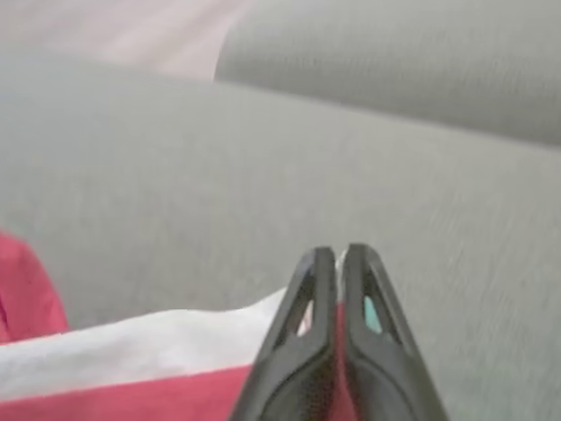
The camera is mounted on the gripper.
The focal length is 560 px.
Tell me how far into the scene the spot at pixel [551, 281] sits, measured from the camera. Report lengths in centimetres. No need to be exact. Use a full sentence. In this image, the depth of the spot at pixel [551, 281] is roughly 25 centimetres.
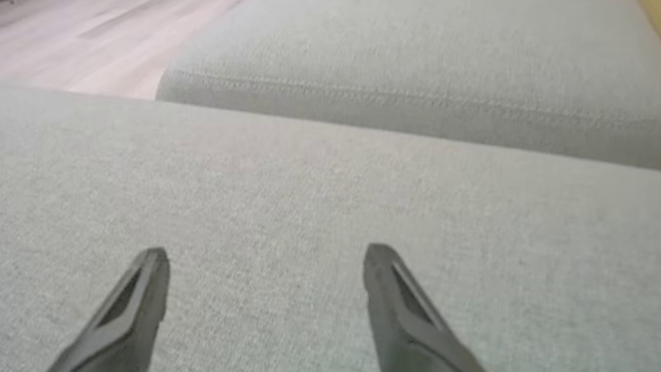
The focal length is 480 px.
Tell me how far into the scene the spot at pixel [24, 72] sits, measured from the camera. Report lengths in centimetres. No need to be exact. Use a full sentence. In this image, the depth of the spot at pixel [24, 72] is roughly 143 centimetres.
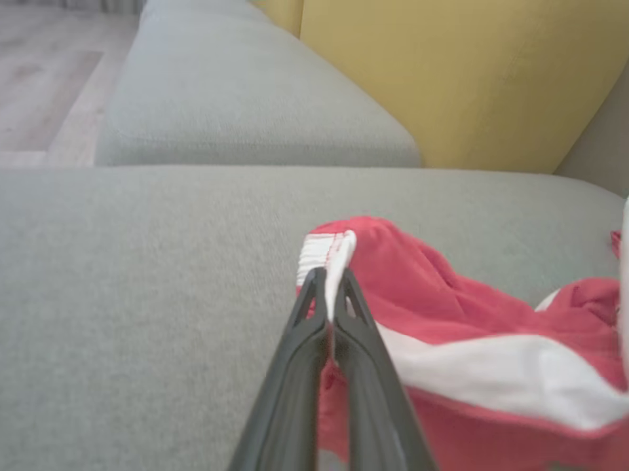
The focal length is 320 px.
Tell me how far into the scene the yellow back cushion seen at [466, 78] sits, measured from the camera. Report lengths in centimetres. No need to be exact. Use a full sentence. In this image, the depth of the yellow back cushion seen at [466, 78] is roughly 57 centimetres.
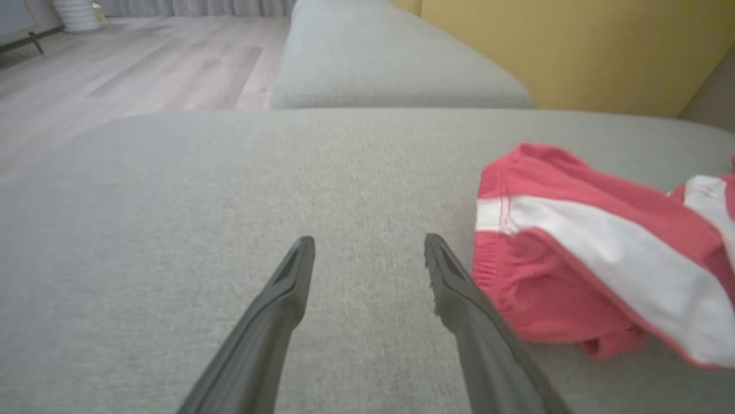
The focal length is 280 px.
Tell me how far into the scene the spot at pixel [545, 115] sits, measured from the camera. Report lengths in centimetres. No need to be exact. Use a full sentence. In this image, the depth of the spot at pixel [545, 115] is roughly 38 centimetres.
